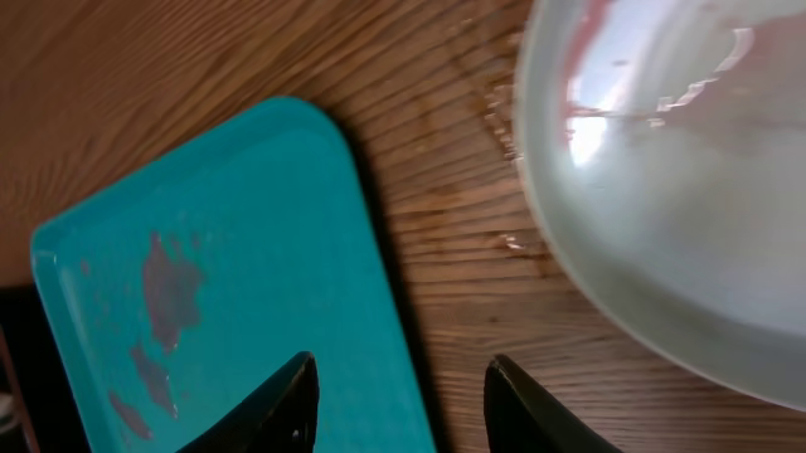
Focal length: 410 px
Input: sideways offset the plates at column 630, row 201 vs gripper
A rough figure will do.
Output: From here, 0.09 metres to the right.
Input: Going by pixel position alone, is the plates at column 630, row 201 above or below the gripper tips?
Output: In the photo, the plates at column 630, row 201 is above the gripper tips.
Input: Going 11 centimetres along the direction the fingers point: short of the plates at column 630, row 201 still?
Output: No
